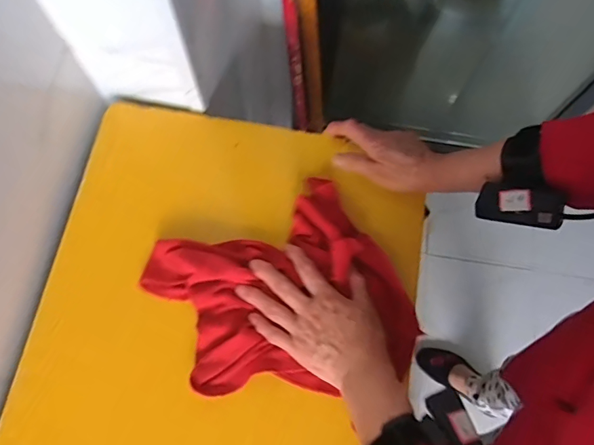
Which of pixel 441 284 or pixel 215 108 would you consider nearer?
pixel 215 108

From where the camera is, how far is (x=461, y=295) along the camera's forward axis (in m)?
1.276

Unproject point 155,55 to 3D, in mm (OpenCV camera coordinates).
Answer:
(-151, -178, 489)

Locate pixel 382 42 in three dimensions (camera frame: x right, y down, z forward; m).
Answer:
(0.272, -0.570, 1.453)

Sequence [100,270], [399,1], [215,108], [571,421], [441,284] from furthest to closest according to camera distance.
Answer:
1. [399,1]
2. [441,284]
3. [215,108]
4. [100,270]
5. [571,421]

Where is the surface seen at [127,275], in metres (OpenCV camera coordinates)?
(-0.188, 0.059, 0.509)

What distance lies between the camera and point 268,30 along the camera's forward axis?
847 mm

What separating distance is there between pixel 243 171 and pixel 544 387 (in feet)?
1.231

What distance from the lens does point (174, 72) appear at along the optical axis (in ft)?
1.681

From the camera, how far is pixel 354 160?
0.510 metres

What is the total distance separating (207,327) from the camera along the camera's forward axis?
478 mm

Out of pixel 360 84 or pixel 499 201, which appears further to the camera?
pixel 360 84

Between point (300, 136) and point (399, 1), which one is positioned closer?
point (300, 136)

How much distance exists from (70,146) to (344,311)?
1.293ft

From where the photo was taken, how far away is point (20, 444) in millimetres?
448

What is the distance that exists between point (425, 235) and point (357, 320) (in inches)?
36.74

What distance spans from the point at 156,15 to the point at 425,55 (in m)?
1.311

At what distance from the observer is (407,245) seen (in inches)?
20.18

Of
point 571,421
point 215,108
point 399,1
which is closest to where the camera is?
point 571,421

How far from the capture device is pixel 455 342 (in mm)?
1219

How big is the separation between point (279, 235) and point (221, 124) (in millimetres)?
153

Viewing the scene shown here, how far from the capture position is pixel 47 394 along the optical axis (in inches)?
18.23

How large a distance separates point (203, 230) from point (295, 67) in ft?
1.338
